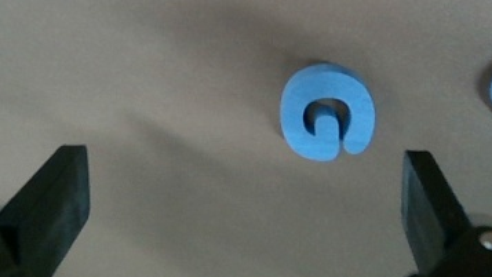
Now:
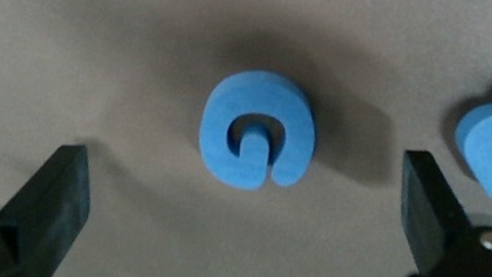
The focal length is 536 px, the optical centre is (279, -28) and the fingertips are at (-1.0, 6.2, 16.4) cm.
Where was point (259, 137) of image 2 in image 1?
[330, 116]
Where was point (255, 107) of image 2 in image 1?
[323, 93]
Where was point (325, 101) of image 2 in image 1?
[378, 77]
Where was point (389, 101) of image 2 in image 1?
[430, 72]
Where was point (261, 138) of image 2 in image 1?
[331, 117]
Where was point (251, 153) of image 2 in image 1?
[324, 131]
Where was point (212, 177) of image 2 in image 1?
[296, 154]
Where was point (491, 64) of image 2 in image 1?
out of view
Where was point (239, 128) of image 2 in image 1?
[312, 112]
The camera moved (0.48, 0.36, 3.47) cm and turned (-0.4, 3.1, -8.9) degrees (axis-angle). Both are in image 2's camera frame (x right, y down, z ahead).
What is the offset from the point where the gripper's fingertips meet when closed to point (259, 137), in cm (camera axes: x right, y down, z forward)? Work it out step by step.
Match in image 1: (330, 116)
Lens distortion: small
Without the rotation = (330, 116) rotated by (0.4, -3.1, 8.9) degrees = (278, 116)
Disparity in y = 116 - 137 = -21 px
Pixels from centre = 116 - (-28) = 144 px
Depth = (focal length * move down - pixels from centre * move ahead) / disparity = (536 * 0.36 - 144 * 3.47) / (-21) = (192.96 - 499.68) / (-21) = -306.72 / (-21) = 14.6 cm
Right of the camera = (x - centre x) * depth / focal length = (259 - 279) * 14.6 / 536 = -0.5 cm
Down from the camera = (y - centre y) * depth / focal length = (137 - (-28)) * 14.6 / 536 = 4.5 cm
From the fingertips = (right, down, depth) - fingertips = (-0.5, 4.5, 14.6) - (-1.0, 6.2, 16.4) = (0.5, -1.7, -1.8) cm
If I closed now, would that point be between the fingertips? no
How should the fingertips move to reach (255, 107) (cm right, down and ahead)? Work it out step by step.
Match in image 1: (323, 93)
Lens distortion: small
Without the rotation = (323, 93) rotated by (0.4, -3.1, 8.9) degrees = (275, 92)
Disparity in x = 275 - 255 = 20 px
Pixels from centre = 275 - 279 = -4 px
Depth = (focal length * move right - pixels from centre * move ahead) / disparity = (536 * 0.48 - (-4) * 3.47) / 20 = (257.28 - (-13.88)) / 20 = 271.16 / 20 = 13.6 cm
Right of the camera = (x - centre x) * depth / focal length = (255 - 279) * 13.6 / 536 = -0.6 cm
Down from the camera = (y - centre y) * depth / focal length = (107 - (-28)) * 13.6 / 536 = 3.4 cm
From the fingertips = (right, down, depth) - fingertips = (-0.6, 3.4, 13.6) - (-1.0, 6.2, 16.4) = (0.4, -2.8, -2.8) cm
If I closed now, would that point be between the fingertips? no
